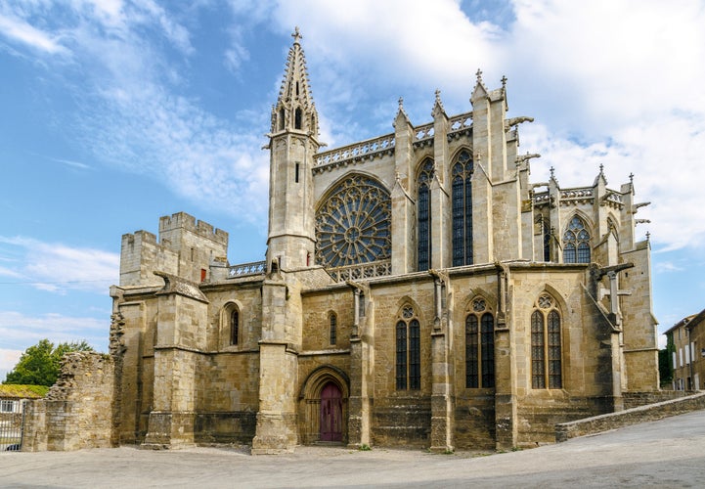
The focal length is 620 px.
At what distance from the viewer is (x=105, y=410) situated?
22.9 metres

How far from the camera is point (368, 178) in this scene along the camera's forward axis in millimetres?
31734

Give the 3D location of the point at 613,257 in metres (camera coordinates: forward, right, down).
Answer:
(31.30, 13.19, 0.67)

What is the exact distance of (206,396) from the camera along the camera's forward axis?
78.9 ft

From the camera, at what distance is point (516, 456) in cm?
1384

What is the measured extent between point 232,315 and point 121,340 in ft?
15.2

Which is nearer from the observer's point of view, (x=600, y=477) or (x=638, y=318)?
(x=600, y=477)

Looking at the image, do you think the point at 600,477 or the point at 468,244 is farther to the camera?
the point at 468,244

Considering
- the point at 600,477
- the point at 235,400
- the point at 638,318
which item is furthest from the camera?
the point at 638,318

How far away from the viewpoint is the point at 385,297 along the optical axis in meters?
22.9

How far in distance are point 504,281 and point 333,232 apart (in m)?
13.3

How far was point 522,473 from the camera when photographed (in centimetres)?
1012

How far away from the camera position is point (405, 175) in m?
29.4

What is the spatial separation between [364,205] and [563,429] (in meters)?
17.7

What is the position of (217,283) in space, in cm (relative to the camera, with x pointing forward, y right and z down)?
(2517, -548, 157)

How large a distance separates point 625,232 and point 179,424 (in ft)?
82.6

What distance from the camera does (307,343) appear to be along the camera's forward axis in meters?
24.4

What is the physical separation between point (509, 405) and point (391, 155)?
1530 centimetres

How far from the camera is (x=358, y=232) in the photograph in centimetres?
3128

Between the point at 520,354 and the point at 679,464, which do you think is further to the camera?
the point at 520,354

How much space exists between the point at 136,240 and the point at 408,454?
21358mm

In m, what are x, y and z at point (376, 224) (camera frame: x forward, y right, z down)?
(30.83, 1.22, -1.00)

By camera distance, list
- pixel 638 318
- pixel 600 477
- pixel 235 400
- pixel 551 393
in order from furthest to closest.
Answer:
1. pixel 638 318
2. pixel 235 400
3. pixel 551 393
4. pixel 600 477
